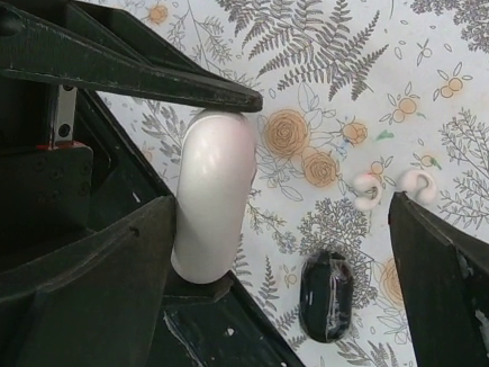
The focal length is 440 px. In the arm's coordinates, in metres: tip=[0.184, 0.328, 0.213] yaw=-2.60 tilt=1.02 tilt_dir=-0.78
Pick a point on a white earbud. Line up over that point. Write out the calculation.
White earbud: at (365, 184)
Going straight down, the gripper lands at: (379, 200)
Error right in the picture: about -0.008 m
Error up in the picture: about 0.012 m
Picture right, in the arm's axes = (cos(yaw), sin(yaw)) = (cos(-2.60), sin(-2.60)) = (-0.857, -0.516)
Picture up, in the arm's axes = (-sin(yaw), cos(yaw)) = (0.516, -0.857)
Move = error right * picture right + error up * picture up = -0.008 * (-0.857, -0.516) + 0.012 * (0.516, -0.857) = (0.013, -0.006) m
Target = tip + move = (0.184, 0.328) + (0.013, -0.006) = (0.197, 0.322) m
Length of the move = sqrt(0.013^2 + (-0.006)^2) = 0.014 m
Lined up before the move (within 0.02 m)? 0.014 < 0.02, so yes
